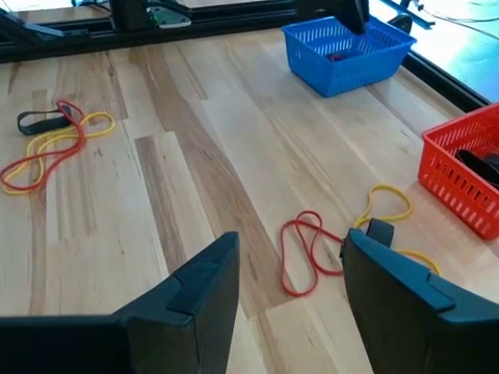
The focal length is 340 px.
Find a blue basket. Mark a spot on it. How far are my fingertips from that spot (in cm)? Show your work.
Where the fingertips would meet: at (295, 244), depth ≈ 10.9 cm
Blue basket: at (320, 39), depth ≈ 49.7 cm
Forward = object depth - fingertip depth = 49.7 - 10.9 = 38.8 cm
Right of the fingertips ≈ 7.4 cm
Down from the fingertips ≈ -23.6 cm
Total distance = √(forward² + right² + down²) = √(38.8² + 7.4² + (-23.6)²) = 46.0 cm
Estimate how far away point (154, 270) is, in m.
0.265
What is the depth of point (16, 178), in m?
0.321
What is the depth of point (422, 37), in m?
2.690
